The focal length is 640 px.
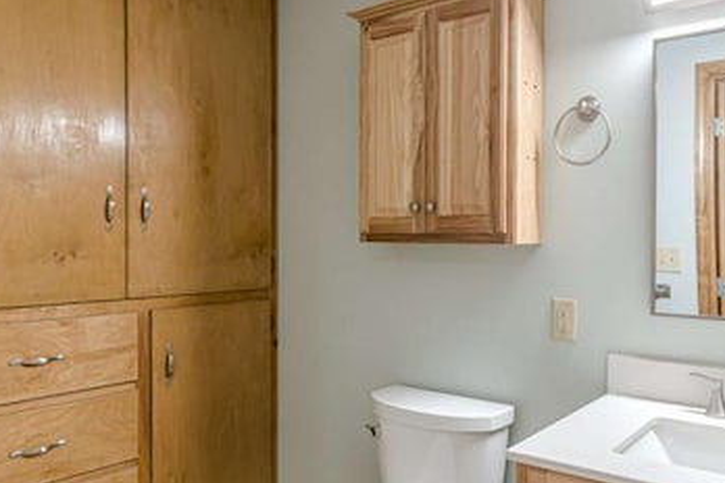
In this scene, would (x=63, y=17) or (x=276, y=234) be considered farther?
(x=276, y=234)

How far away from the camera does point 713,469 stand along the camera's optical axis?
1.38 metres

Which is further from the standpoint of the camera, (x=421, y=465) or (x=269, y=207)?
(x=269, y=207)

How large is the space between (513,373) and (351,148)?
1.03 metres

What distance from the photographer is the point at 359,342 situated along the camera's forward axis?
2404 mm

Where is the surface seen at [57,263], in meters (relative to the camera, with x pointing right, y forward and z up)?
(-0.91, 2.14, -0.07)

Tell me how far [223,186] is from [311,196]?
325 mm

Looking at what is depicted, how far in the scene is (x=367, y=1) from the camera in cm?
237

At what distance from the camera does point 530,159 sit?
181 cm

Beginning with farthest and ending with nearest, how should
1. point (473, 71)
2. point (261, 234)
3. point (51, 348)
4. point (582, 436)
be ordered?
point (261, 234)
point (51, 348)
point (473, 71)
point (582, 436)

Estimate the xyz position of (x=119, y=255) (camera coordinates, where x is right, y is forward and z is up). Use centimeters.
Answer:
(-78, 228, -5)

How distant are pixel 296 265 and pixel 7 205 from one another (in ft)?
3.23

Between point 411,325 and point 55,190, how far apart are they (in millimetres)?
1183

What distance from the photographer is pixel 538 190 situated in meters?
1.85

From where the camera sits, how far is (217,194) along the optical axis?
254cm

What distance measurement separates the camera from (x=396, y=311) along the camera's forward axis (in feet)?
7.46

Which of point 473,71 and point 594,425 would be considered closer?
point 594,425

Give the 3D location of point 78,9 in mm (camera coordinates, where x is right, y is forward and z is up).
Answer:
(-864, 2191, 726)

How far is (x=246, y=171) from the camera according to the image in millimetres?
2640

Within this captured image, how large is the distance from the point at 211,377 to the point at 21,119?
3.49ft

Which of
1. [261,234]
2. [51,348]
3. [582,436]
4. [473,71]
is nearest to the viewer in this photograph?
[582,436]

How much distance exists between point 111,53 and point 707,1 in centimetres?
184

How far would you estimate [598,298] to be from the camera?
174cm
